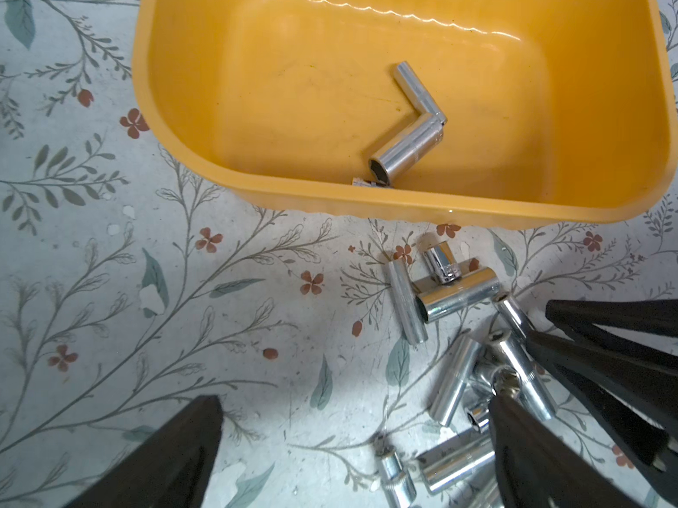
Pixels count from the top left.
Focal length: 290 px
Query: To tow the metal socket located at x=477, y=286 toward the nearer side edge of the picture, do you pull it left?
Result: no
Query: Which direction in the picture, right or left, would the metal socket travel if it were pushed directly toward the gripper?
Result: left
